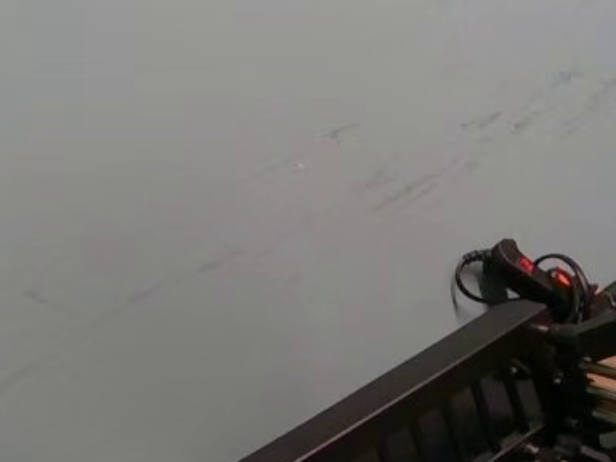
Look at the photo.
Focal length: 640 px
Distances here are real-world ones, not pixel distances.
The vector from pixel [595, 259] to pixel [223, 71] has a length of 16 inches.
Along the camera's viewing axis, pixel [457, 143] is 21 inches out.
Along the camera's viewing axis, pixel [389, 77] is 19 inches out.
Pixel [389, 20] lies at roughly 19 inches from the camera.
